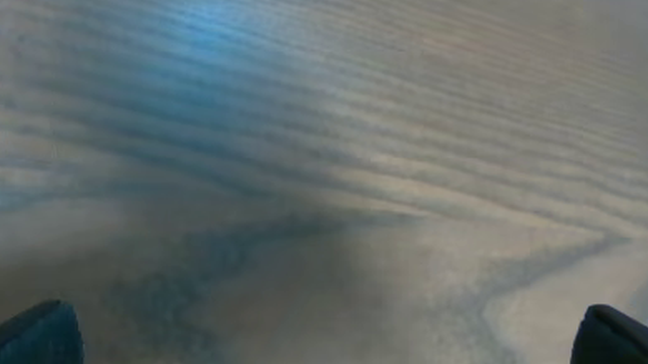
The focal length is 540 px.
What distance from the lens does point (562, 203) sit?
243 mm

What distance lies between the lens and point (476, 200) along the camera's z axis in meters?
0.221

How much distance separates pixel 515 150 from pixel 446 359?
9.7 cm

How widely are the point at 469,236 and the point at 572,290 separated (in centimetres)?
5.6

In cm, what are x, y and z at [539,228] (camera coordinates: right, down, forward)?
(9.2, 2.0, 23.2)

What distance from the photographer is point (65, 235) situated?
0.152m

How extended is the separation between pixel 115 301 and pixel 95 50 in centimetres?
7.8

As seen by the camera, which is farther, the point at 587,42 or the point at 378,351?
the point at 587,42

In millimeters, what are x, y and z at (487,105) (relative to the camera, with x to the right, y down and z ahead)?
(73, -34, 238)

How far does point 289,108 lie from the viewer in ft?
0.635

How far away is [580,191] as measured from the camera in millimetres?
250

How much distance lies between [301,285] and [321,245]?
0.015 meters

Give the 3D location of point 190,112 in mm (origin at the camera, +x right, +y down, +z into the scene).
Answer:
(-44, -23, 177)

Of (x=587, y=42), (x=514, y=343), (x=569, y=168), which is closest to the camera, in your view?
(x=514, y=343)

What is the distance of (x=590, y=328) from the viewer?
3.61 inches

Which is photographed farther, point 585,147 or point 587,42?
point 587,42

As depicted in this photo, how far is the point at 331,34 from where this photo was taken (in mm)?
211

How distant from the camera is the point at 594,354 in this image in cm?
9.1

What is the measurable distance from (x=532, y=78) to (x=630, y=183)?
2.87 inches

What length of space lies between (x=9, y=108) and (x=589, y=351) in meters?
0.156

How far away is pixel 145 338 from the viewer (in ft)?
0.508

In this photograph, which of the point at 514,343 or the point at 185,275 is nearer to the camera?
the point at 185,275

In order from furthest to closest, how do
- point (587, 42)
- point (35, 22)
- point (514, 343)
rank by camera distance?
1. point (587, 42)
2. point (514, 343)
3. point (35, 22)
